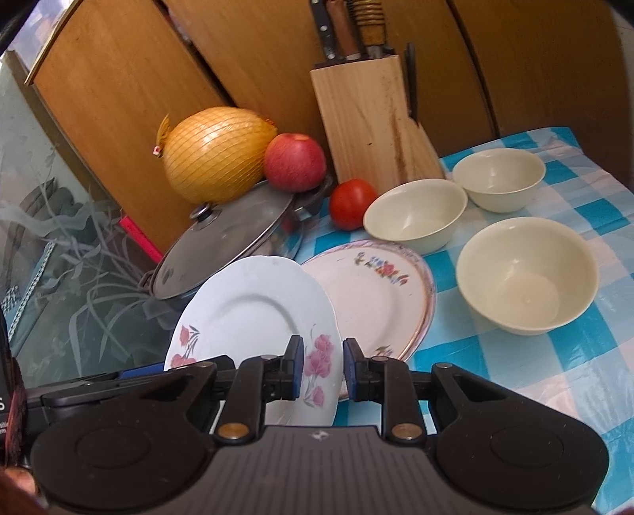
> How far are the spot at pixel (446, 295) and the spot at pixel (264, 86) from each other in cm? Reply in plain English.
38.7 cm or so.
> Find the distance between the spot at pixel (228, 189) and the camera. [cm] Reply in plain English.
Approximately 38.2 cm.
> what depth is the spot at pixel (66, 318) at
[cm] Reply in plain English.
Its depth is about 51.2 cm.
